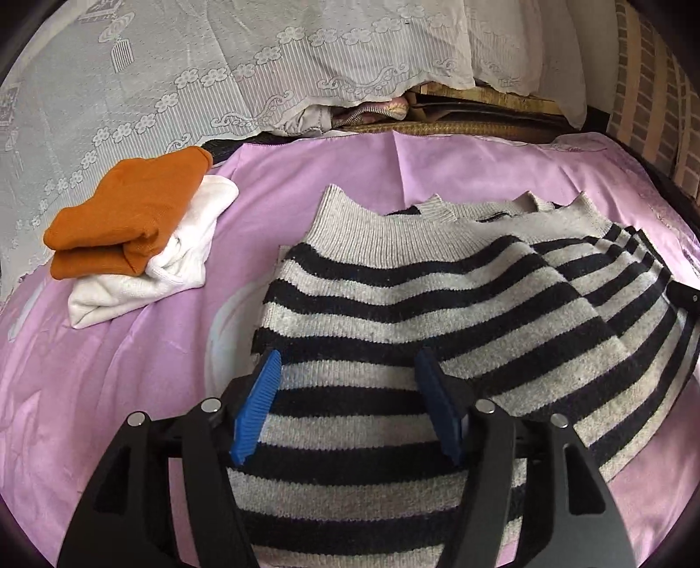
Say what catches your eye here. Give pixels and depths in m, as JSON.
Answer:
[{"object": "folded white garment", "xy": [162, 271], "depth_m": 0.177}, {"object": "pink bedsheet", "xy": [131, 372], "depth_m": 0.143}]

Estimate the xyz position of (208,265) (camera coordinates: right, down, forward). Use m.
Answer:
(-0.131, -0.020, 0.227)

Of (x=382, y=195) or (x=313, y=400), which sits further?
(x=382, y=195)

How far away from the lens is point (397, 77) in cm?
38.9

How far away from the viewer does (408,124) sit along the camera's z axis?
464 mm

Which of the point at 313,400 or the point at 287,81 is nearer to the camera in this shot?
the point at 313,400

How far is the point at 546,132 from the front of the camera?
460 millimetres

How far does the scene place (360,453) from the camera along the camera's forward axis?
0.087m

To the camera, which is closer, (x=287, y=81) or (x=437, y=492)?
(x=437, y=492)

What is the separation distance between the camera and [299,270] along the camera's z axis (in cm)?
14.7

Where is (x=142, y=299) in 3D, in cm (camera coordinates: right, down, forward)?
(-17.8, 1.0, 18.3)

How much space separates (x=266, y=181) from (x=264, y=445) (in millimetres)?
319

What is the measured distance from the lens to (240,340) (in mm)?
159

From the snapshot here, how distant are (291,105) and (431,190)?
1.141 feet

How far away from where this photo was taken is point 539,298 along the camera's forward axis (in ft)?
0.380

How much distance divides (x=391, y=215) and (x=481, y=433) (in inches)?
7.23

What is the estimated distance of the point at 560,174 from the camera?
274 mm

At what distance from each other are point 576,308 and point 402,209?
18.6cm
